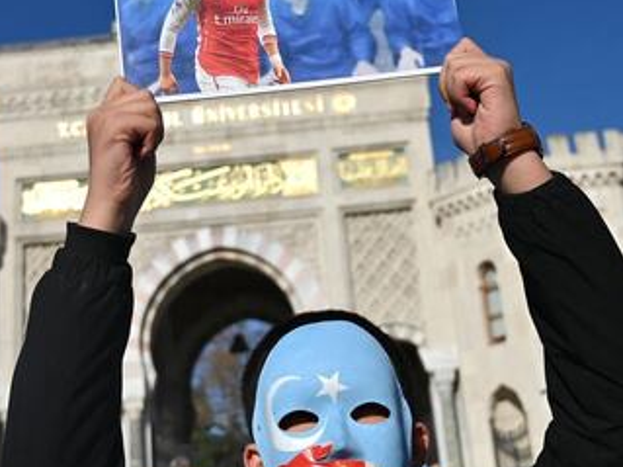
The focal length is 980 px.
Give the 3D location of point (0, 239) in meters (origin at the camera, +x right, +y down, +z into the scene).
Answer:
(-7.04, 0.12, 22.01)

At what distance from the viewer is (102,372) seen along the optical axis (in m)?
1.45

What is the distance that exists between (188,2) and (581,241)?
3.75 ft

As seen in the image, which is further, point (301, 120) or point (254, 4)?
point (301, 120)

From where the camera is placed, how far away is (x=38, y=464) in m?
1.40

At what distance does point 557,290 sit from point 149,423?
20082 millimetres

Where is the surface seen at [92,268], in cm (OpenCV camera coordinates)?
(-33, 5, 147)

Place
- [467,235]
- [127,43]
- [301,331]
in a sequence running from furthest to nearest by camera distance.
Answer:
[467,235] > [127,43] > [301,331]

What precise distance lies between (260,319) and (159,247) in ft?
21.3

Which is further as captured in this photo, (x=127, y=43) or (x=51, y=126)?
(x=51, y=126)

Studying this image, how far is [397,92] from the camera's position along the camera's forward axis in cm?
2323

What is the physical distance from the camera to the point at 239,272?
80.8ft

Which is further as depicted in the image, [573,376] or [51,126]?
[51,126]

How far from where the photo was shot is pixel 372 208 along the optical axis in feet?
73.2

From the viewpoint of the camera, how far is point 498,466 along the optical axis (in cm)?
2114

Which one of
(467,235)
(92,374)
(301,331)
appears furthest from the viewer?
(467,235)

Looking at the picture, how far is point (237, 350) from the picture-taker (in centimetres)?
2146

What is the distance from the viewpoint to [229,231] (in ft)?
72.0

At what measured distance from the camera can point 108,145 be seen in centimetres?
156

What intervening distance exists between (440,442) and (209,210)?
7129 millimetres

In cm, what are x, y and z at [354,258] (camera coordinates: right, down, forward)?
(97, 56, 2216)

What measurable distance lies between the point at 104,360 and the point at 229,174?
68.8ft

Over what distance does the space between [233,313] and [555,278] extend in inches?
1006
